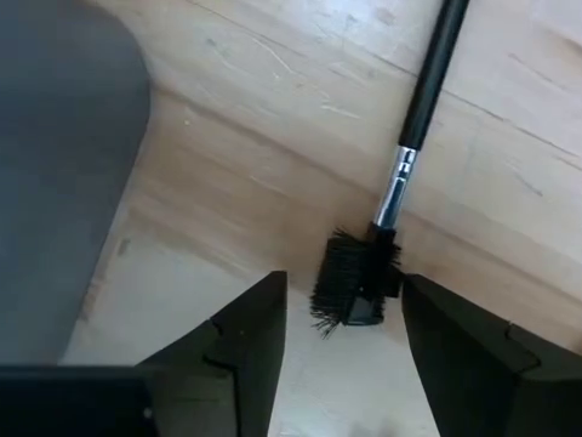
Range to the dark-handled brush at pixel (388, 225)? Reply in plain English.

The estimated depth of the dark-handled brush at pixel (388, 225) from the camera is 10.3 centimetres.

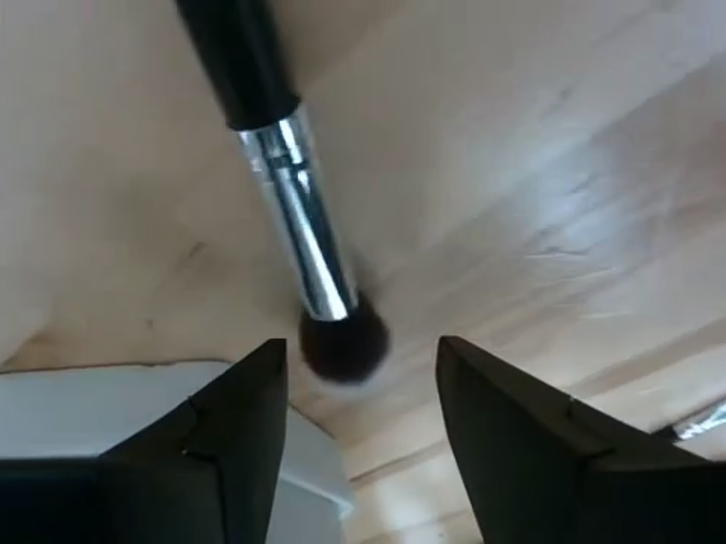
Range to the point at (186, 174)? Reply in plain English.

The estimated depth of the point at (186, 174) from the camera is 8.7 centimetres.

